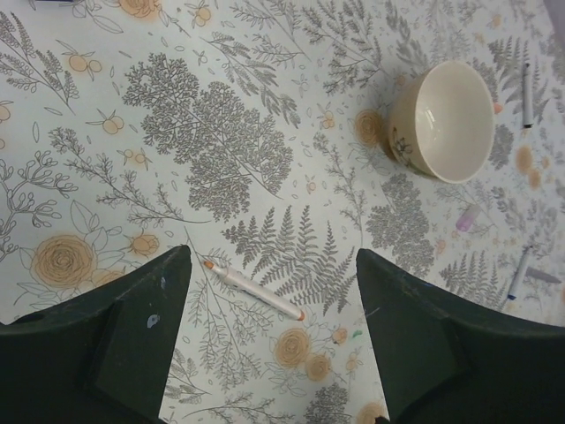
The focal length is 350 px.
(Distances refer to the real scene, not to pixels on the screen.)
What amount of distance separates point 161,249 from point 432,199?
1.027 feet

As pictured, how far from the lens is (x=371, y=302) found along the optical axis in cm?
12.9

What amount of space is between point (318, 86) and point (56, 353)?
1.050ft

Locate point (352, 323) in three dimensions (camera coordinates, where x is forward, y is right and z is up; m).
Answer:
(0.371, 0.083, -0.116)

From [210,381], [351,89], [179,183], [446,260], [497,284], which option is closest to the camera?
[179,183]

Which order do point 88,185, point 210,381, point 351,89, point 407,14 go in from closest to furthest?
point 88,185
point 210,381
point 351,89
point 407,14

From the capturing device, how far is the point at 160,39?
26.7 centimetres

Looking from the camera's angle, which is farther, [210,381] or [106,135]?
[210,381]

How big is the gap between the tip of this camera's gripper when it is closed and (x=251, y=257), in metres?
0.167

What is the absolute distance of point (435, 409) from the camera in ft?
0.255

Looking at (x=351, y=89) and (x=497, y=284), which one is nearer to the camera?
(x=351, y=89)

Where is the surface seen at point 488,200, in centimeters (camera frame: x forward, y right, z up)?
(46.2, 28.7, 2.0)

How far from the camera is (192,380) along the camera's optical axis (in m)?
0.297

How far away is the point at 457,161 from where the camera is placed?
14.21 inches

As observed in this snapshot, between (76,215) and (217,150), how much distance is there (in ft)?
0.389

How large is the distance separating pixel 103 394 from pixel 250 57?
286mm

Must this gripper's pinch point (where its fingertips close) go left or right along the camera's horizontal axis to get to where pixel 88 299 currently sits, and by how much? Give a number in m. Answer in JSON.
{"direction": "left", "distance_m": 0.047}

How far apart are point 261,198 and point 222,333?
125mm

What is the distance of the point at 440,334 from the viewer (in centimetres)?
7.4

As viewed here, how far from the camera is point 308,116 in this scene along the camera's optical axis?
330mm

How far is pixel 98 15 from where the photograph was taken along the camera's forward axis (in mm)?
248

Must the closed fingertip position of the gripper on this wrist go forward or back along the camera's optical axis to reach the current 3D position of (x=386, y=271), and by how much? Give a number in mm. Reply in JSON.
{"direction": "back", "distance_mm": 36}

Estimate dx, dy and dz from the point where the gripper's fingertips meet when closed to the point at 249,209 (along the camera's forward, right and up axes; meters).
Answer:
(0.161, -0.022, 0.023)

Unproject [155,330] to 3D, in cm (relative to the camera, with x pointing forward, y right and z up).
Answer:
(11.0, -3.8, -3.7)

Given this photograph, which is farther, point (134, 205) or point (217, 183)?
point (217, 183)

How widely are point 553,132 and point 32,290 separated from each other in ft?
2.233

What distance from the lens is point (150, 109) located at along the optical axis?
0.268m
